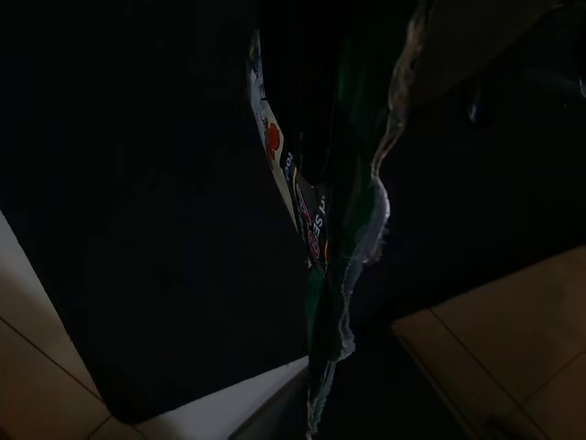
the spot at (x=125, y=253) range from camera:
26.3 inches.
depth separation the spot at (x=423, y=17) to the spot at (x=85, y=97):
21.9 inches.
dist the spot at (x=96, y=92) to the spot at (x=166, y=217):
9.5 inches.
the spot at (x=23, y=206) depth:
25.4 inches.
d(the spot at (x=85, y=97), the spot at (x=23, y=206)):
9.0 inches.
